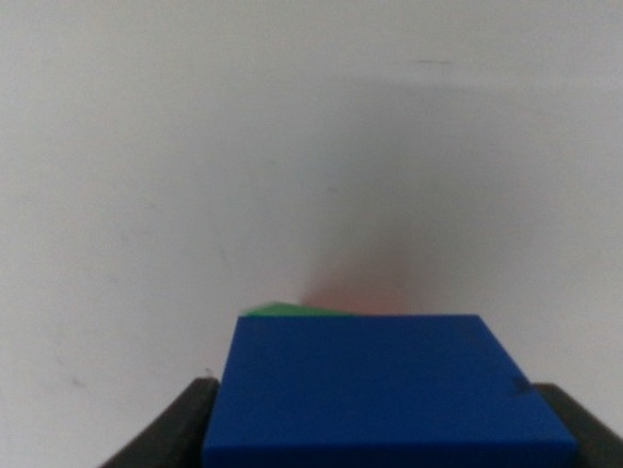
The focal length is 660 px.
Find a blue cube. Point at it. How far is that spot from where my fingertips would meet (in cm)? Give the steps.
Where the fingertips would meet: at (364, 443), depth ≈ 11.9 cm
Blue cube: at (386, 424), depth ≈ 10.5 cm
Forward = object depth − fingertip depth = 10.5 − 11.9 = -1.4 cm
Right of the fingertips ≈ 0.3 cm
Down from the fingertips ≈ -0.7 cm
Straight-line distance = √(forward² + right² + down²) = √((-1.4)² + 0.3² + (-0.7)²) = 1.6 cm
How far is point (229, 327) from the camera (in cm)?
28.3
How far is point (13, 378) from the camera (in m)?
0.284
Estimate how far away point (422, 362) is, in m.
0.139
